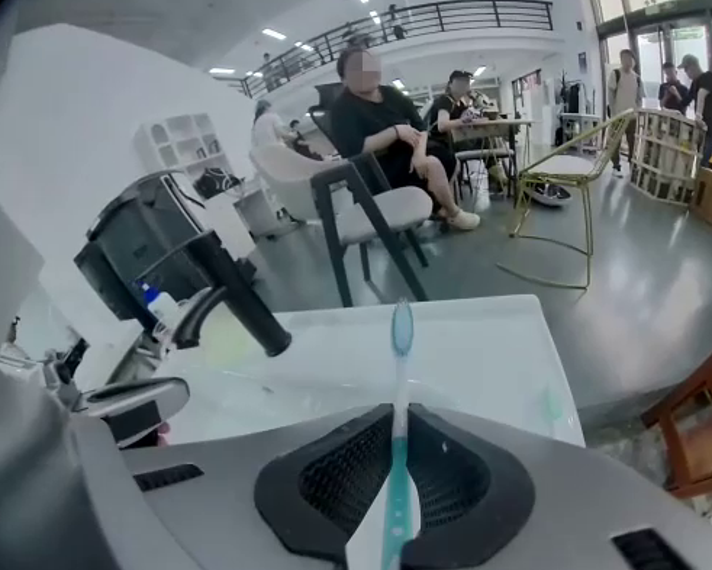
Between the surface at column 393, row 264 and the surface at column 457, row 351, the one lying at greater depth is the surface at column 393, row 264.
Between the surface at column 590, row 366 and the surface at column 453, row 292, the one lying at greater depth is the surface at column 453, row 292.
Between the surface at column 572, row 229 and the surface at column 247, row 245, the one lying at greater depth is the surface at column 247, row 245.
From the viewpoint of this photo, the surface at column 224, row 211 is 2258 millimeters away.
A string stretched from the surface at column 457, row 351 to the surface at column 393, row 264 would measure 1095 millimeters.
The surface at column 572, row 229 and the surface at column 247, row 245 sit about 3038 millimeters from each other.
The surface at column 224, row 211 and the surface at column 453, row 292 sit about 2454 millimeters from each other.
